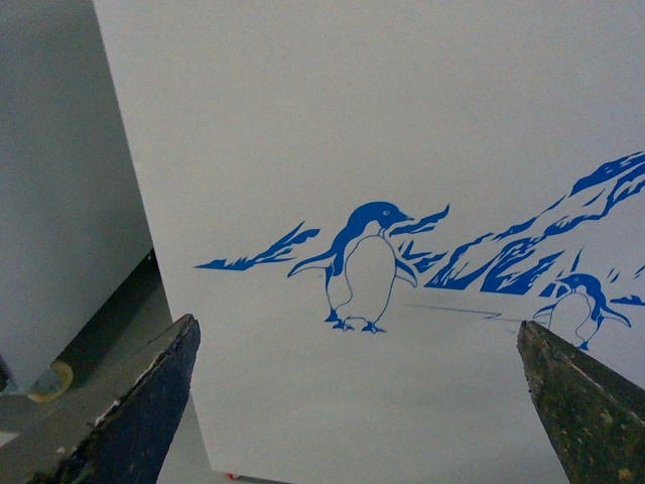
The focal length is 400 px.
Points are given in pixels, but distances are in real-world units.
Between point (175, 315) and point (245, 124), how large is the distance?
185mm

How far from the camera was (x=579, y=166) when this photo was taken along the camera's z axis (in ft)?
0.85

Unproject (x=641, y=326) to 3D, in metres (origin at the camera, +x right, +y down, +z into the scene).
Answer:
(0.252, 0.062, 0.314)

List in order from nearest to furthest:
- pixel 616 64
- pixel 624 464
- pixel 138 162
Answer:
pixel 624 464 → pixel 616 64 → pixel 138 162

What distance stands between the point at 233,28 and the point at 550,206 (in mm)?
238

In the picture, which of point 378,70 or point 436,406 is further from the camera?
point 436,406

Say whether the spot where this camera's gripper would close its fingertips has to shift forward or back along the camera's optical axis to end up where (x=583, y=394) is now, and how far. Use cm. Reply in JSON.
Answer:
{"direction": "back", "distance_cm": 2.4}

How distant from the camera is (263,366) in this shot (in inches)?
14.38

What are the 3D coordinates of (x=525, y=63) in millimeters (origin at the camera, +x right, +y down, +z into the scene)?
(119, -109, 234)

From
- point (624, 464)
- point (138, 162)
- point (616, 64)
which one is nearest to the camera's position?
point (624, 464)

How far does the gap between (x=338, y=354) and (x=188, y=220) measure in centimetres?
16.7

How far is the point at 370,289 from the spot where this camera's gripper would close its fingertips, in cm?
22.1

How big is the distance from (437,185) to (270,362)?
0.694 feet

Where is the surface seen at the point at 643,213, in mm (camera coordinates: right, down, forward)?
(218, -24, 271)

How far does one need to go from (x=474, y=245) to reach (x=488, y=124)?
0.09 m

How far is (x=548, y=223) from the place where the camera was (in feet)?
0.92

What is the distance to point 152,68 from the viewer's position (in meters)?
0.26

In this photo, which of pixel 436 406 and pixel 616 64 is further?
pixel 436 406

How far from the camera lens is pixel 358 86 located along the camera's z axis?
9.78 inches

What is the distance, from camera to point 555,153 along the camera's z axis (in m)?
0.26

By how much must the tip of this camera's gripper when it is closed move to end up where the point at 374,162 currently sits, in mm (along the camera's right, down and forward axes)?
(26, -79, 169)

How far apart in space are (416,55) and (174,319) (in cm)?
28.6

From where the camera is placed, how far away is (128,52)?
0.837 ft

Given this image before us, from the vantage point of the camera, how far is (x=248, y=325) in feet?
1.13

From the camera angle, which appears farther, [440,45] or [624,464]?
[440,45]

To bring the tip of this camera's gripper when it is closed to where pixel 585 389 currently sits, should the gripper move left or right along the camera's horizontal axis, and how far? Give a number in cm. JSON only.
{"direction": "right", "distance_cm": 4.2}

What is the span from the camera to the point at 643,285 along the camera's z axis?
29.7 cm
